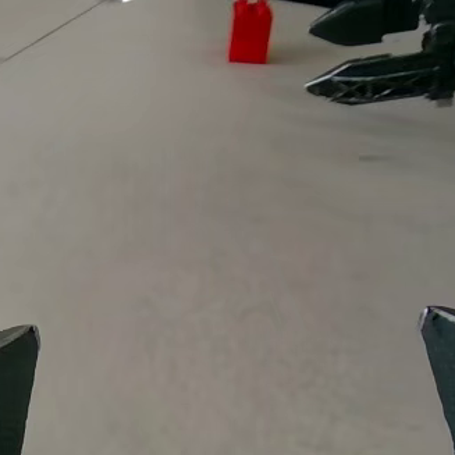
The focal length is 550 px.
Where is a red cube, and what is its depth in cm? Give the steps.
Location: (249, 31)
Edges: (246, 63), (253, 1)
Span in pixels = √((253 − 246)² + (63 − 1)²) = 62 px
Physical span ≈ 4.3 cm
Depth = focal length × physical span / span in pixels = 550 × 4.3 / 62 = 38.1 cm
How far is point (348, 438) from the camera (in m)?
0.181
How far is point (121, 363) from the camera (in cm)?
20.2
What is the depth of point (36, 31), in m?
0.451
